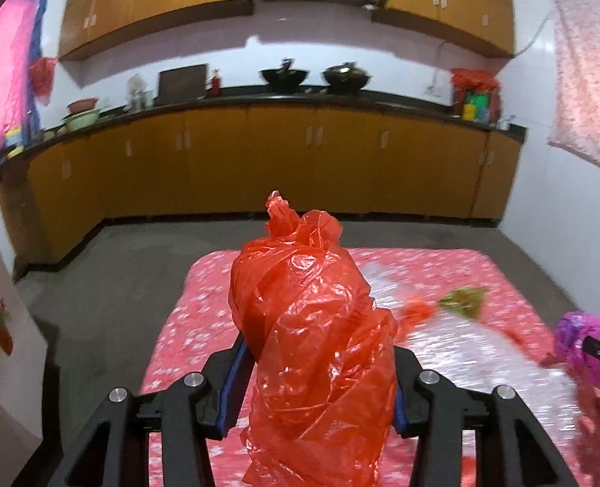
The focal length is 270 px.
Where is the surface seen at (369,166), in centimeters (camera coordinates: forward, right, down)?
(150.4, 40.7, -46.1)

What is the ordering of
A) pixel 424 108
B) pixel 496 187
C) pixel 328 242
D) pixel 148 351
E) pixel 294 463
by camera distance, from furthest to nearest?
pixel 424 108, pixel 496 187, pixel 148 351, pixel 328 242, pixel 294 463

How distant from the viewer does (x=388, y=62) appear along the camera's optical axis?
63.69 inches

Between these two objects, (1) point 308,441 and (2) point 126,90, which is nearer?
(1) point 308,441

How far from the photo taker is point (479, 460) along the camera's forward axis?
0.045 metres

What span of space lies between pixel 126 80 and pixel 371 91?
196.3cm

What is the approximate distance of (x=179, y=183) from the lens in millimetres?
1508

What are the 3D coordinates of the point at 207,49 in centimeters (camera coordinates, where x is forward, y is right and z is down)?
(152.8, -70.1, -145.2)

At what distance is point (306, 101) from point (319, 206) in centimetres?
63.9

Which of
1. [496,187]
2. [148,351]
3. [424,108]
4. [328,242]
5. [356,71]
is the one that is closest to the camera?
[328,242]

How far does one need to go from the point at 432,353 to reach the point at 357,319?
0.427 feet

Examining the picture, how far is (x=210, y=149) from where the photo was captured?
1.421 m

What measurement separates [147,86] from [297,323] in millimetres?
2330

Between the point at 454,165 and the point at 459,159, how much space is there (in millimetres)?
59

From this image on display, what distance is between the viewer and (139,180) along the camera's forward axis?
1471mm

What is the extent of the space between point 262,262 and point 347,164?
1.505 metres

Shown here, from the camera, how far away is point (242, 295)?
9.5cm

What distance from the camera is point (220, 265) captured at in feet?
1.340

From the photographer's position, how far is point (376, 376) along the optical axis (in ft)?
0.233

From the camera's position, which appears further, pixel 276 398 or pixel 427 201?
pixel 427 201

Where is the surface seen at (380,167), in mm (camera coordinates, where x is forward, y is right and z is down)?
(1509, 471, -456)

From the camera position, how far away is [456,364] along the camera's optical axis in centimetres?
15.7

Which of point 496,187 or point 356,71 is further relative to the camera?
point 496,187
